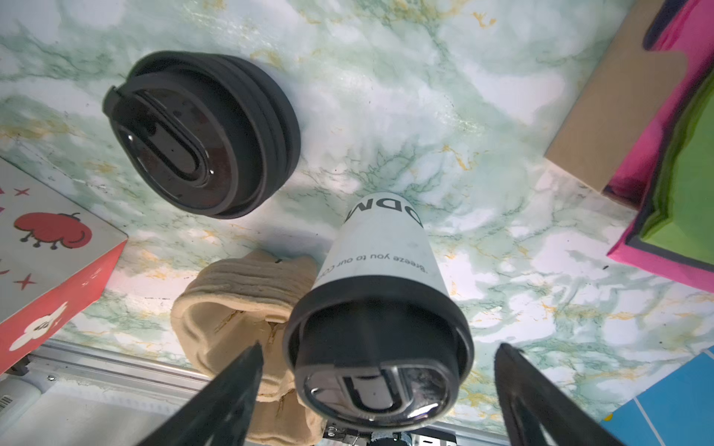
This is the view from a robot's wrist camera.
> Using depth, how far is the lid at (x=380, y=355) from the surface at (x=492, y=40) in centimetres? Round it. Leave out the unit.
17
> Say whether the lid at (x=380, y=355) is located less than 4 cm from the camera that shot this.
No.
> Estimate how far the surface at (x=281, y=15) lies from the surface at (x=331, y=415) in the physical scene. Use centimetres. Round it. Leave out the unit.
20
> Between the surface at (x=199, y=293) and the surface at (x=592, y=219), how far is it in centimetres? Round it. Leave out the unit.
29
> Depth to the surface at (x=331, y=415), please. Use centimetres. Round it. Leave out the unit.
11
> Using depth, how far is the surface at (x=108, y=402) from the surface at (x=488, y=125) in centimetres? Round it. Leave out the unit.
61
> Is it the case that the surface at (x=281, y=15) lies farther from the camera than the surface at (x=488, y=125)?
No.
> What's the camera's distance to the surface at (x=108, y=402) in centimetres? Round it. Leave out the unit.
38
